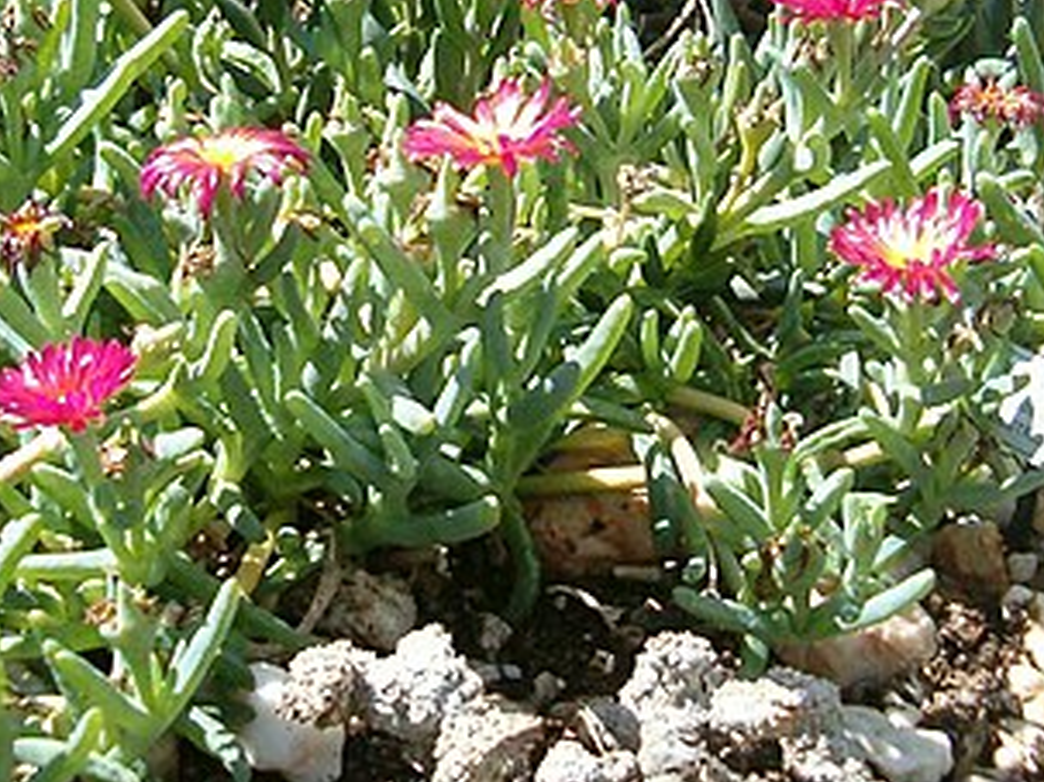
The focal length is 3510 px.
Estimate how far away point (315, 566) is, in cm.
104.5
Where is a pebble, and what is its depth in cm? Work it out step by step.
Location: (870, 652)
Opposite edges: (794, 666), (935, 639)
Size in the image = √((935 − 794)² + (666 − 639)²) = 144 px
True size ≈ 4.3 cm
Distance = focal length × true size ÷ size in the image = 3510 × 4.3 ÷ 144 = 104.8 cm
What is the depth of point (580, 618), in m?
1.059
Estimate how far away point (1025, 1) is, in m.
1.315
